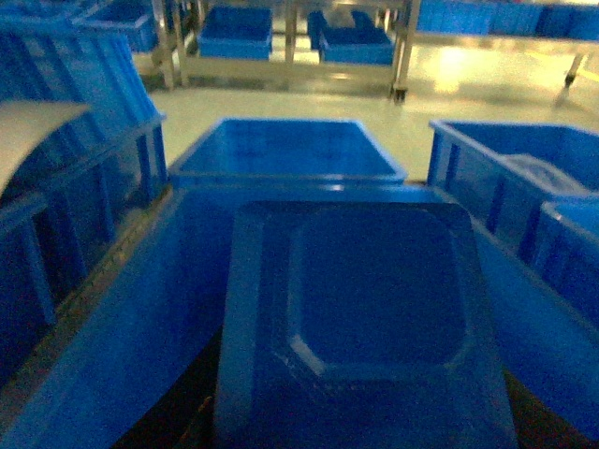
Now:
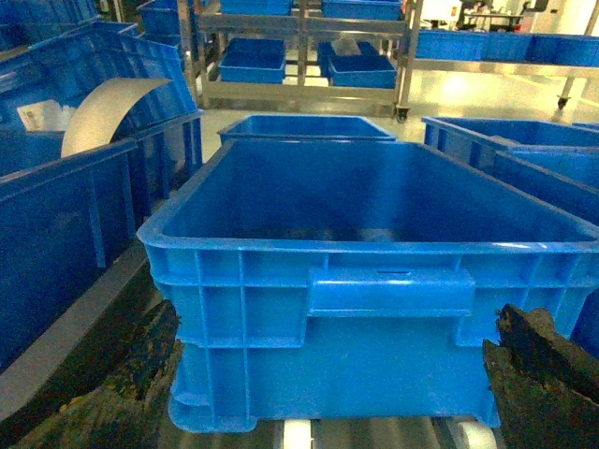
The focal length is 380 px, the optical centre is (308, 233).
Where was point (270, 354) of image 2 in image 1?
out of view
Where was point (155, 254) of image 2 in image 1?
out of view
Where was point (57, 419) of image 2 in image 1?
out of view
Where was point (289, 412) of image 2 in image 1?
out of view
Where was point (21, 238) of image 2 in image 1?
out of view
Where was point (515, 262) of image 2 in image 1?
out of view
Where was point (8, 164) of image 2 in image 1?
out of view
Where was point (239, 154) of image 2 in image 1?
[192, 208]
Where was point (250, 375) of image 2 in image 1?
out of view
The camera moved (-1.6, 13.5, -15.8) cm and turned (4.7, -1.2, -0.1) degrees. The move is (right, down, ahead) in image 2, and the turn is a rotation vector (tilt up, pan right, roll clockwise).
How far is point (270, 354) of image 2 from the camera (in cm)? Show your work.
In image 1: out of view, so can't triangulate
Depth by eye: about 26.5 cm
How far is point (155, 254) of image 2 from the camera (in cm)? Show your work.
In image 1: out of view, so can't triangulate
Depth by eye: about 23.0 cm
